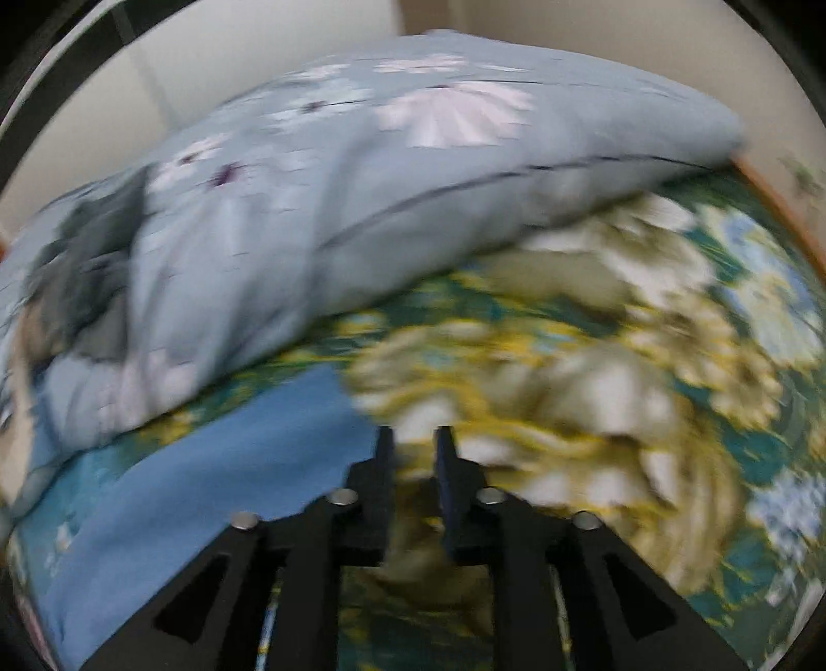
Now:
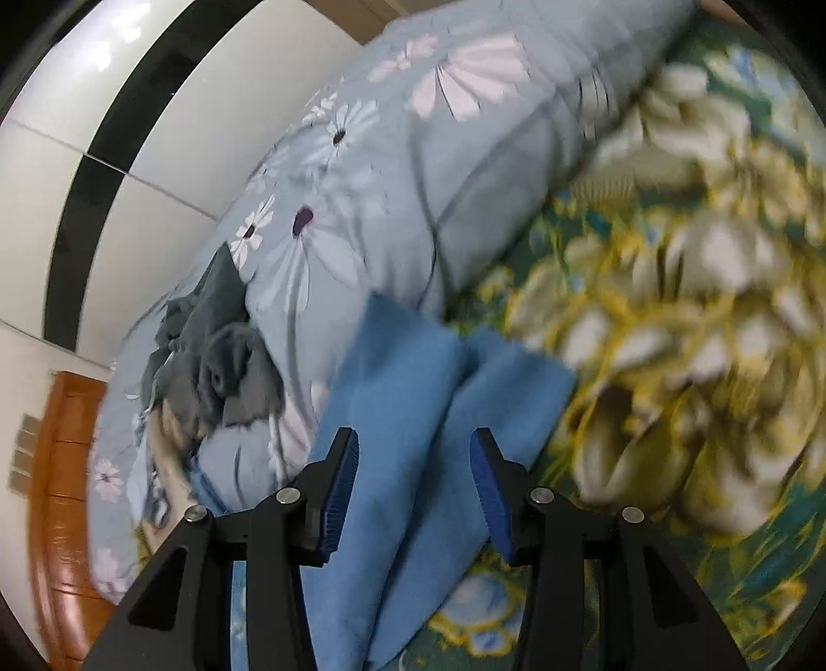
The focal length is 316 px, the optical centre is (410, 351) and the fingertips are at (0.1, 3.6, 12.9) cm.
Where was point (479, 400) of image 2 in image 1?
[289, 440]
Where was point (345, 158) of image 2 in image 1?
[302, 130]
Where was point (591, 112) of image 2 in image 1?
[552, 201]
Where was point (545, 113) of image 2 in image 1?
[503, 180]
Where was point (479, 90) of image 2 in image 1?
[455, 129]
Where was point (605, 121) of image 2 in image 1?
[560, 214]
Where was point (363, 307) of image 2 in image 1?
[227, 295]
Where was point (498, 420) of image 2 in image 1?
[305, 466]
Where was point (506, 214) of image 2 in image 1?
[405, 261]
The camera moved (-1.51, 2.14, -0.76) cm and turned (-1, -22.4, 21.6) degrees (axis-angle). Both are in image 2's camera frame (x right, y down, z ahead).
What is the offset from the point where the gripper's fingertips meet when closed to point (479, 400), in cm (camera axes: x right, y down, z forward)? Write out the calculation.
Same point in image 1: (289, 440)
Lens distortion: too large to triangulate
Depth by eye ≈ 15.3 cm
Right of the camera = (x - centre x) * depth / focal length = (479 - 410) * 15.3 / 316 = 3.3 cm
Down from the camera = (y - centre y) * depth / focal length = (400 - 351) * 15.3 / 316 = 2.4 cm
From the fingertips = (right, down, depth) - fingertips = (3.3, 2.4, 15.3) - (0.1, 3.6, 12.9) = (3.2, -1.2, 2.4) cm
Is that point where the fingertips would close? no
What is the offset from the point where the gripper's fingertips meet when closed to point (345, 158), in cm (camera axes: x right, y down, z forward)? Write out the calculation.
Same point in image 1: (302, 130)
Lens distortion: too large to triangulate
Depth by eye ≈ 24.1 cm
Right of the camera ≈ -5.9 cm
Down from the camera ≈ -17.4 cm
From the fingertips = (right, down, depth) - fingertips = (-5.9, -17.4, 24.1) - (0.1, 3.6, 12.9) = (-6.0, -21.0, 11.2) cm
Is that point where the fingertips would close? no
